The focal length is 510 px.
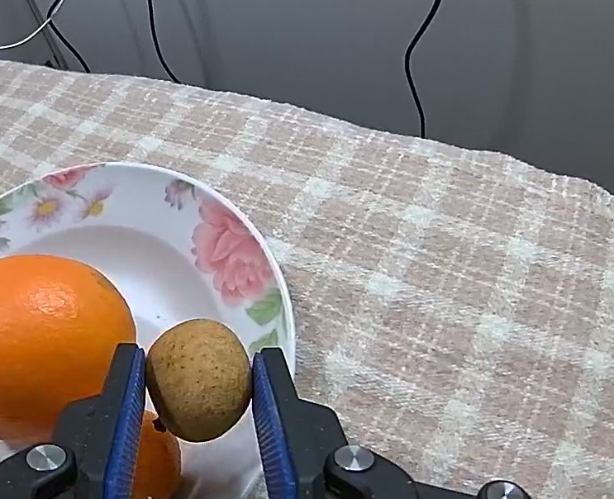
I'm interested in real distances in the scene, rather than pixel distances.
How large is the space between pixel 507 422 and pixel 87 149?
9.87 inches

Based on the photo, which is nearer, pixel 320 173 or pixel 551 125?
pixel 320 173

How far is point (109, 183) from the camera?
0.672 ft

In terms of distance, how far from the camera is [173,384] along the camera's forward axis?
4.38 inches

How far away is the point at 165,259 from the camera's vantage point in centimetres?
19.6

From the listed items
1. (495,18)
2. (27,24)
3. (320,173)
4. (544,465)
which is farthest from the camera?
(27,24)

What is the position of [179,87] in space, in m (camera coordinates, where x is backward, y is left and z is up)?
(-0.293, 0.075, 0.099)

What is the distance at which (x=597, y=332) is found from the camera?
7.10 inches

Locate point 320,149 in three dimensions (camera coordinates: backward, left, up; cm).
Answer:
(-24.7, -0.7, 4.9)

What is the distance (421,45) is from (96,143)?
9.98 inches

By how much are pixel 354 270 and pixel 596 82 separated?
10.21 inches

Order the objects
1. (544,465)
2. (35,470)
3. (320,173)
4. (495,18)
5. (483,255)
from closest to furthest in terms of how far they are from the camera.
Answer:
(35,470) < (544,465) < (483,255) < (320,173) < (495,18)

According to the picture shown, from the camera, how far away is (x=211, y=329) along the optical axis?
0.399ft

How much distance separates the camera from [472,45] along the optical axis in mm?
347

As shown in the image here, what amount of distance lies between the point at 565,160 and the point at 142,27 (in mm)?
429

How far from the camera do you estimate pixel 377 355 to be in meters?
0.186

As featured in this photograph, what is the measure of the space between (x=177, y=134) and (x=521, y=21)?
251 mm

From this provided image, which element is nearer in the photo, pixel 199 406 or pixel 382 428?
pixel 199 406

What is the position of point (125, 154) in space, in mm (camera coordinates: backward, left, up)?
(-258, 97, 51)

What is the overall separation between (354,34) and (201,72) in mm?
190

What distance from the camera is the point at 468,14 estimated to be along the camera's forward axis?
328mm

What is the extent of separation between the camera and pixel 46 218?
20.6 cm

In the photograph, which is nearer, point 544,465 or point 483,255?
point 544,465
